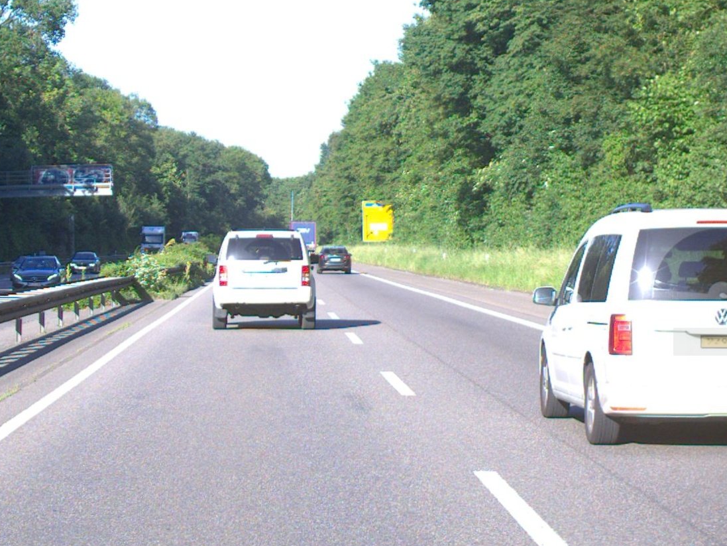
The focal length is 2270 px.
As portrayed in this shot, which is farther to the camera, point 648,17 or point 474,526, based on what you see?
point 648,17

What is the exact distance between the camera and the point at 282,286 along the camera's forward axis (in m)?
38.7

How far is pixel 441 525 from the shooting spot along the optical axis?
12604 mm

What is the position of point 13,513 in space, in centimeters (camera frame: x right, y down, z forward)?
(-198, 135, 1279)

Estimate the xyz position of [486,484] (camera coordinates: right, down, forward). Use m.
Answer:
(0.80, 1.36, 14.69)

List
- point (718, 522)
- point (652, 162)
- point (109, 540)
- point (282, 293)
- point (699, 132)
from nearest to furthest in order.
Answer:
1. point (109, 540)
2. point (718, 522)
3. point (282, 293)
4. point (699, 132)
5. point (652, 162)

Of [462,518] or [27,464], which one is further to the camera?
[27,464]

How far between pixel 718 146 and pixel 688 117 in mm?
3256

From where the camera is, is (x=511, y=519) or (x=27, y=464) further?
(x=27, y=464)

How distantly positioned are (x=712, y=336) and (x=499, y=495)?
248cm

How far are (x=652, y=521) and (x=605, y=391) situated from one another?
4.82m

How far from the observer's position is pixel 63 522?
12.5m

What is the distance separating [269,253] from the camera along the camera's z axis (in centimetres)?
3896

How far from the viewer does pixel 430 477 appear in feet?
49.1

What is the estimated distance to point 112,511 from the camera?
42.4 feet

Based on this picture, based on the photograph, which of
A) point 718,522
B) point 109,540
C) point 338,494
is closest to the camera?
point 109,540

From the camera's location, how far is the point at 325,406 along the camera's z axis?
70.2ft

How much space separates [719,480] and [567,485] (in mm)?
1133

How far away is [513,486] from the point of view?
47.7 ft

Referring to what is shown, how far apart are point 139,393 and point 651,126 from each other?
56467mm

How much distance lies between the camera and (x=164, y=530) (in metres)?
12.2

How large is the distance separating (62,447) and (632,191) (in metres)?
61.3

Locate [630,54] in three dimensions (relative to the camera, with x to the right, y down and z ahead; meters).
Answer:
(9.27, -7.54, 79.28)
